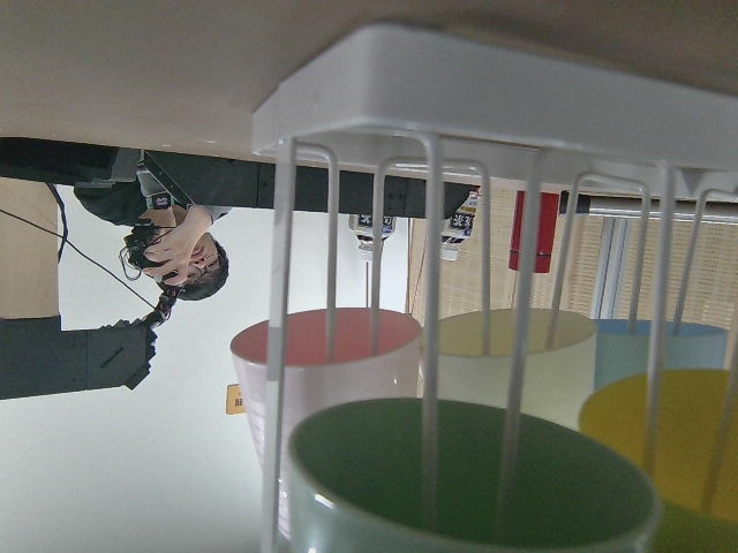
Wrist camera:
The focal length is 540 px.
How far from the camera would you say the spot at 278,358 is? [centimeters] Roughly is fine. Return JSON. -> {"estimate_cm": 15}
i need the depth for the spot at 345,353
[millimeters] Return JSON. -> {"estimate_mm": 197}
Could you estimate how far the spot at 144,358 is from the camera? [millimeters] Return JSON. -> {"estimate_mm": 1107}
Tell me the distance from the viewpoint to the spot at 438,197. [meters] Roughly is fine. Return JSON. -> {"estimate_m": 0.12}
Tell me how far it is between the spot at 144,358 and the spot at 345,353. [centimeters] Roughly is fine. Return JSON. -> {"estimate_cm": 103}
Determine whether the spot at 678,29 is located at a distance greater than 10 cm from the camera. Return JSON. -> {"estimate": false}
